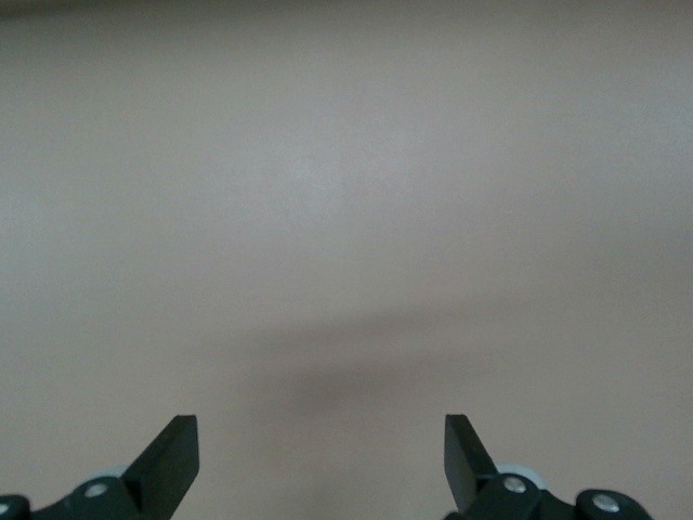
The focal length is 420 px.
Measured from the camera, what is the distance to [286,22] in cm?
54.5

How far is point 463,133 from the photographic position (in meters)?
0.561

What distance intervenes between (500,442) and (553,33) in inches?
22.30

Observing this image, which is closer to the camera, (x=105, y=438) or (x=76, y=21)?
(x=76, y=21)

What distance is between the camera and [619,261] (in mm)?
581

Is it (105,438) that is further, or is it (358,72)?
(105,438)

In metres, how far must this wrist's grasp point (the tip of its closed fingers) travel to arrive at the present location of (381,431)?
0.471

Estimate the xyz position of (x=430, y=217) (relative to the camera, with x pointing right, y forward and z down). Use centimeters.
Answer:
(10.9, 57.1, -6.5)

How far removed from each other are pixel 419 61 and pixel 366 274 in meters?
0.292

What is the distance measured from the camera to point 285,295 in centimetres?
57.9

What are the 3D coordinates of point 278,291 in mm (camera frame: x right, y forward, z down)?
(-98, 579, 37)

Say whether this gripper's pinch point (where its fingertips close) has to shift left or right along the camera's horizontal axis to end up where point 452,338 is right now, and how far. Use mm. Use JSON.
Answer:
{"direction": "right", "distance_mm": 153}

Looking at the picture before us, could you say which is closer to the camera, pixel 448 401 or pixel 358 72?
pixel 358 72

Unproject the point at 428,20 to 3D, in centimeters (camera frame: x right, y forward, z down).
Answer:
(10.3, 54.6, -32.1)

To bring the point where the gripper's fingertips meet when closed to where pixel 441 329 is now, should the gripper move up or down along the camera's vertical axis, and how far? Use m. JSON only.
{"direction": "down", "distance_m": 0.029}

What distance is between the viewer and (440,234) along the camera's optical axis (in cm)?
57.4

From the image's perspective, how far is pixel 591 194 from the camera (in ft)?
1.873

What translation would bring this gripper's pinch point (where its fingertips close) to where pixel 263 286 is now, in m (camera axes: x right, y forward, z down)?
(-0.108, 0.413, -0.032)

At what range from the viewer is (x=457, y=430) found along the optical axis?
0.136 meters

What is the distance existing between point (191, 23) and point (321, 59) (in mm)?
175

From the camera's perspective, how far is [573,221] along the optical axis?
57.4 cm

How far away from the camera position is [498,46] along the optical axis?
0.550m

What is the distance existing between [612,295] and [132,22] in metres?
0.746

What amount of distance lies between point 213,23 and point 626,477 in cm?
85.4

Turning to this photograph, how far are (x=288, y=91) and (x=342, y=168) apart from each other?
123 mm
